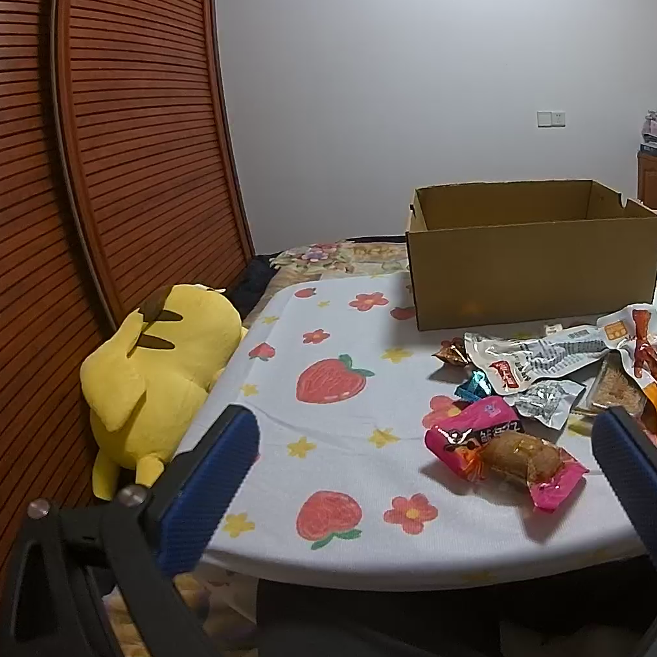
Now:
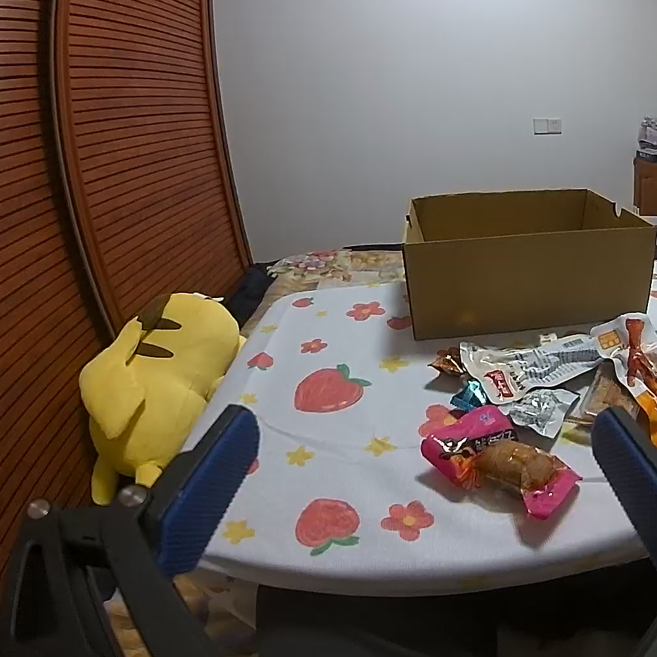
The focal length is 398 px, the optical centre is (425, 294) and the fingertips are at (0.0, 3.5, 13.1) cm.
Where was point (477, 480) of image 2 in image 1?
[482, 472]
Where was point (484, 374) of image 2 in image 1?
[489, 365]
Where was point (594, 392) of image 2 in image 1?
[600, 383]
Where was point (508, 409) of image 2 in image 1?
[513, 400]
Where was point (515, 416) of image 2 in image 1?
[521, 407]
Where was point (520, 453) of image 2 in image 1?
[526, 444]
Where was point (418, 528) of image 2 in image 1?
[422, 521]
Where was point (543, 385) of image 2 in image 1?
[549, 376]
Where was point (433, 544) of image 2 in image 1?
[437, 538]
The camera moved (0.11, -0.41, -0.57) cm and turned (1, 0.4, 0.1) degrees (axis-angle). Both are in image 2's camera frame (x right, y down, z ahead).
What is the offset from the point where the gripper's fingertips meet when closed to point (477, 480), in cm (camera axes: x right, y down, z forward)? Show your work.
In image 1: (482, 472)
Lens distortion: too large to triangulate
Estimated depth ≈ 26.3 cm
Right of the camera ≈ 3.7 cm
Down from the camera ≈ 13.4 cm
Offset = (right, down, depth) − fingertips = (3.7, 13.4, 26.3) − (0.0, 3.5, 13.1) = (3.7, 9.9, 13.2) cm
Is that point where the fingertips would close? no
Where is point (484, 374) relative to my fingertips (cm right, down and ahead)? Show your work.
In image 1: (489, 365)
Lens distortion: small
Corrected for the turn = (489, 365) rotated by (-1, -0.4, -0.1) degrees = (486, 372)
Parallax in x = 486 − 484 = 2 px, too small to triangulate
Estimated depth ≈ 36.8 cm
Right of the camera ≈ 5.5 cm
Down from the camera ≈ 7.6 cm
Offset = (right, down, depth) − fingertips = (5.5, 7.6, 36.8) − (0.0, 3.5, 13.1) = (5.5, 4.1, 23.7) cm
Is that point where the fingertips would close? no
